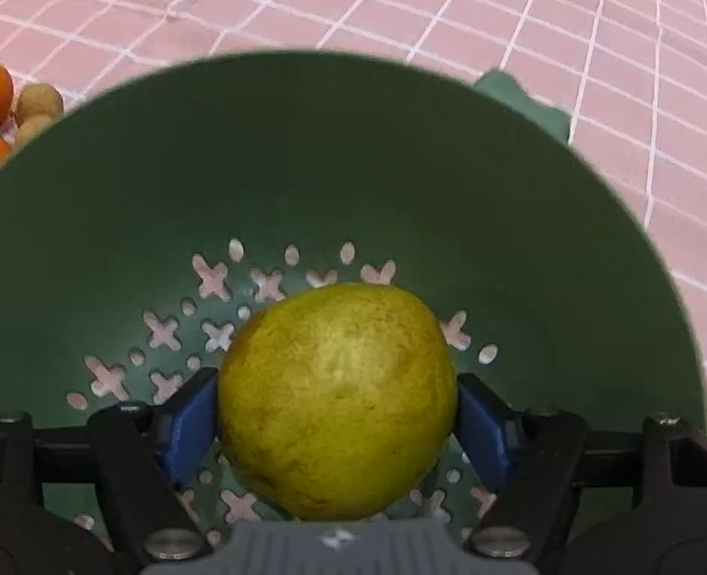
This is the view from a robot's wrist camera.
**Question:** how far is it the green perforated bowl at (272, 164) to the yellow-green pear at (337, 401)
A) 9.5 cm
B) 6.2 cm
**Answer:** A)

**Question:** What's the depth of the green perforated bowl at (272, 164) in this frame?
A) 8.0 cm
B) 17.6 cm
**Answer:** B)

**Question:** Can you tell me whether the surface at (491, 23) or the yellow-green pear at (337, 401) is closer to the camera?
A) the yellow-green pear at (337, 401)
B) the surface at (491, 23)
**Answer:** A)

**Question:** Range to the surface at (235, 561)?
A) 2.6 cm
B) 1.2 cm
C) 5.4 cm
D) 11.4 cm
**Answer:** C)

